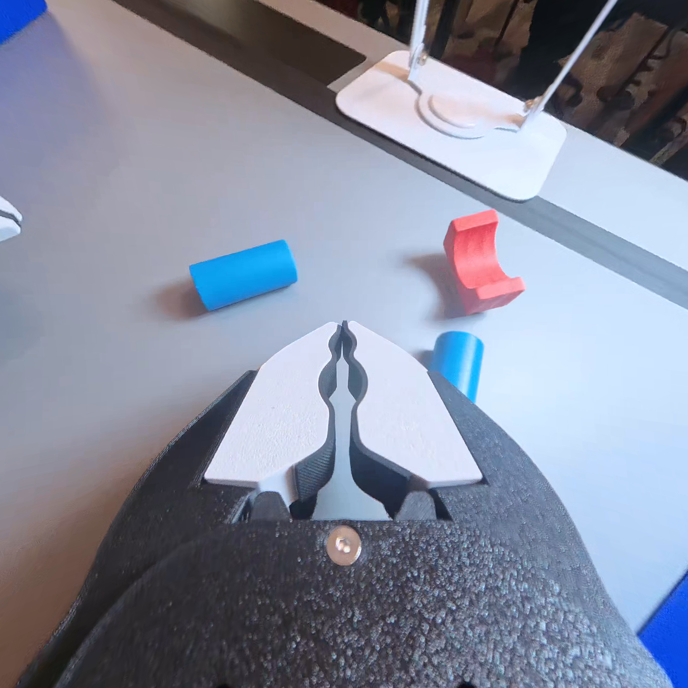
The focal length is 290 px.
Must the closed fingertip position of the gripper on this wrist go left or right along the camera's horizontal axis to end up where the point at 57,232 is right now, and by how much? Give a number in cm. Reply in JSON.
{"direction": "left", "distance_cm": 20.2}

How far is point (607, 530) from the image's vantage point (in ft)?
0.55

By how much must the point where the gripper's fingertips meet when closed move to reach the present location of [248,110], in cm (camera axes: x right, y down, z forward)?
(-9.2, -21.8, 13.6)

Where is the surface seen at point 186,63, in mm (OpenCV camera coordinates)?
(-163, -291, 299)

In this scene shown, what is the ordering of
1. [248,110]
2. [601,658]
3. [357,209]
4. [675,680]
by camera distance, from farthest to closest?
[248,110] > [357,209] > [675,680] > [601,658]

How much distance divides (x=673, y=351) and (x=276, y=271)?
306 millimetres

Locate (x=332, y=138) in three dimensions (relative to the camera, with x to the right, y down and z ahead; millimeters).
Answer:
(-11, -199, 279)

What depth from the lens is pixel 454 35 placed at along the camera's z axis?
1986 mm

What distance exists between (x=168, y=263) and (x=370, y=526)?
21.9 cm

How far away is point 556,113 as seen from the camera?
1675 mm

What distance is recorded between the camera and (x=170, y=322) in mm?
187

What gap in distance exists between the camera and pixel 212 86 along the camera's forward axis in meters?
0.29

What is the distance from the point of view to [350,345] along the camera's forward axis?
11.3 centimetres

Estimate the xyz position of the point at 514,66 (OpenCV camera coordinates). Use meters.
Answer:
(0.912, -1.488, 1.548)

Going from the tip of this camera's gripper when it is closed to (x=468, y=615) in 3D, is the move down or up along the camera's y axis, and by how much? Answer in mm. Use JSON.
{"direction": "down", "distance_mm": 48}

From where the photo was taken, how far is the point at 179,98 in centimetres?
27.6

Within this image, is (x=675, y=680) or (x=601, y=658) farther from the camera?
(x=675, y=680)

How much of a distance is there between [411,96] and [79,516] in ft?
1.46

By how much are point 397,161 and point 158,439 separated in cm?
29.8

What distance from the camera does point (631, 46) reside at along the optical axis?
7.434 ft

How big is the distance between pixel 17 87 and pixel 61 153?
3.94 inches

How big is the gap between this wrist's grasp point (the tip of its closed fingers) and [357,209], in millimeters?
148

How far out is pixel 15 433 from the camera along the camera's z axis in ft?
0.50

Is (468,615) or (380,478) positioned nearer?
(468,615)

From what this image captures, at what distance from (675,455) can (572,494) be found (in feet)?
0.28

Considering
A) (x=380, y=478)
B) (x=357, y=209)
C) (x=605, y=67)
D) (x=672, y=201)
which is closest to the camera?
(x=380, y=478)

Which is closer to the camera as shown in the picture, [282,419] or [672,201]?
[282,419]
